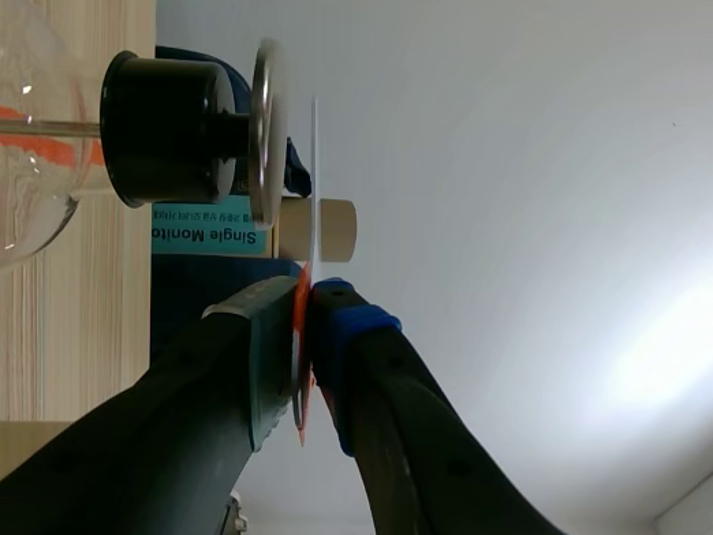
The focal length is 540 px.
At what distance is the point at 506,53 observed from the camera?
949 mm

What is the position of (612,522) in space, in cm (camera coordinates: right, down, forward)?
(112.6, 112.1, 228.9)

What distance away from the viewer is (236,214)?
586mm

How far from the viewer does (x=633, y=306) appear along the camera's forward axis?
1351 millimetres

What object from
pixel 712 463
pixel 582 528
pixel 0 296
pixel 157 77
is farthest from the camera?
pixel 582 528

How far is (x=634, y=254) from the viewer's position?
1.239 meters

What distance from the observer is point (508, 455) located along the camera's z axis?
1890 mm

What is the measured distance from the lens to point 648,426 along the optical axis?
5.696 ft

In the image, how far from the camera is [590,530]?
2.275 m

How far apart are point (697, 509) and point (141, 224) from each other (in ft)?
7.745

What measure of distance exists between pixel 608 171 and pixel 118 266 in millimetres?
996

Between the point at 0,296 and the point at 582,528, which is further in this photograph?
the point at 582,528

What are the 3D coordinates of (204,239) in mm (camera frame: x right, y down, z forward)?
(-164, -30, 578)

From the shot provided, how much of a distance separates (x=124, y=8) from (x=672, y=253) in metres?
1.233

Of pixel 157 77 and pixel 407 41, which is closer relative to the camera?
pixel 157 77

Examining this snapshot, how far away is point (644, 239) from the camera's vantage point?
120.8 cm

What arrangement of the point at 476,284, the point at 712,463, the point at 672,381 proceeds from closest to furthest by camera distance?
the point at 476,284
the point at 672,381
the point at 712,463

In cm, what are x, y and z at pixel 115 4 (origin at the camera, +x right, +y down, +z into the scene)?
(-18.8, -20.5, 41.8)

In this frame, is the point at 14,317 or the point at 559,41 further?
the point at 559,41

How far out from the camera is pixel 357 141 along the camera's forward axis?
1056mm

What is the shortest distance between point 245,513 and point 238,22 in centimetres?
197.4

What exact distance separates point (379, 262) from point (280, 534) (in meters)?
1.637

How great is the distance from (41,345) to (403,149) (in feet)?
2.797
